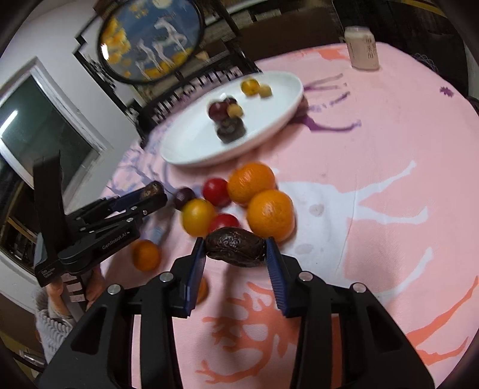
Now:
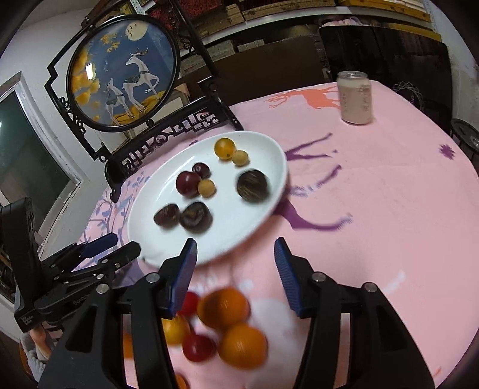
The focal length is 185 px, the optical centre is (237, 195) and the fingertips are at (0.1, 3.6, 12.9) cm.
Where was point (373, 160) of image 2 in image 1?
[378, 90]
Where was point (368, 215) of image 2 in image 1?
[376, 122]
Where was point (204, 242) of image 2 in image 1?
[236, 142]
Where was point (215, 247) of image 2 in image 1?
[245, 144]
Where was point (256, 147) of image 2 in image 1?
[277, 83]
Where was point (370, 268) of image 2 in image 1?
[381, 156]
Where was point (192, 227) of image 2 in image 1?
[228, 134]
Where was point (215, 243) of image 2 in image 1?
[244, 141]
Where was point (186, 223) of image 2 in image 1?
[222, 132]
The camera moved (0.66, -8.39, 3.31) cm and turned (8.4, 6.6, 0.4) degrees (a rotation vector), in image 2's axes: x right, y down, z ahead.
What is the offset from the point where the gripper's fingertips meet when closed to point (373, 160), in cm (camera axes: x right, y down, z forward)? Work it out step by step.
In image 1: (378, 90)
Lens distortion: too large to triangulate
Estimated depth ≈ 19.7 cm
Right of the camera ≈ 18.6 cm
Down from the camera ≈ -4.8 cm
Offset = (right, down, depth) - fingertips = (18.6, -4.8, 19.7) - (0.1, 3.6, 12.9) = (18.5, -8.4, 6.8) cm
Between the fingers? no
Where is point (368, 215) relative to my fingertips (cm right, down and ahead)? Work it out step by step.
In image 1: (376, 122)
Lens distortion: too large to triangulate
Estimated depth ≈ 15.7 cm
Right of the camera ≈ 13.9 cm
Down from the camera ≈ 2.1 cm
Offset = (right, down, depth) - fingertips = (13.9, 2.1, 15.7) - (0.1, 3.6, 12.9) = (13.8, -1.5, 2.8) cm
Between the fingers? no
